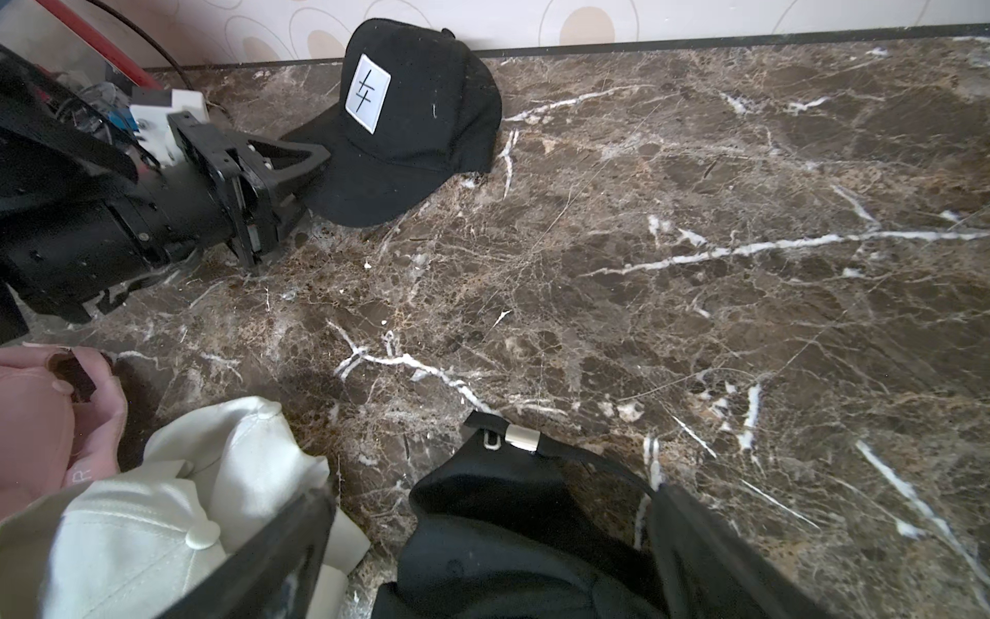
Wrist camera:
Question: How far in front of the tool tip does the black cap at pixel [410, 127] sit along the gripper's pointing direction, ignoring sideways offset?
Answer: approximately 28 cm

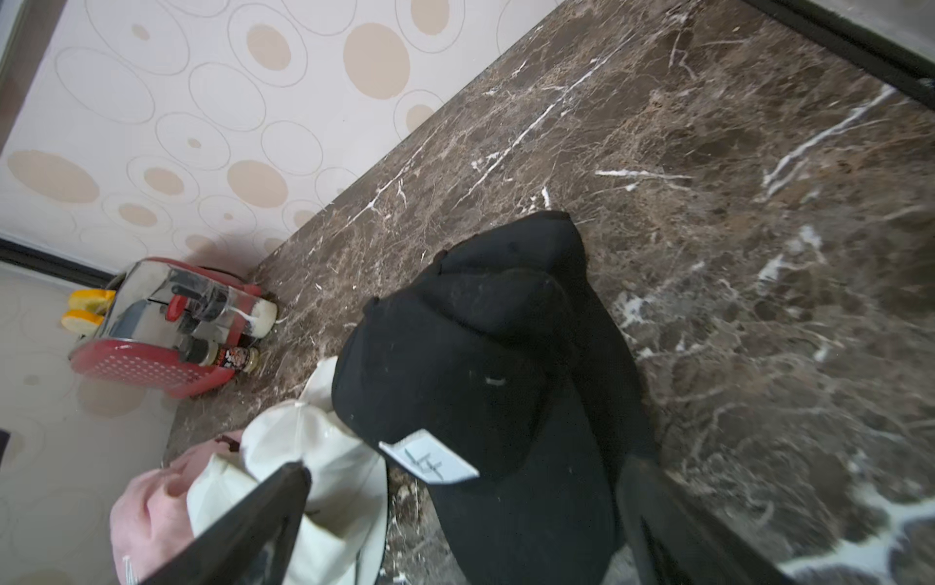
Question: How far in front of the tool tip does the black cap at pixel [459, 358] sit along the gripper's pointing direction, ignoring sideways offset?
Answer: approximately 8 cm

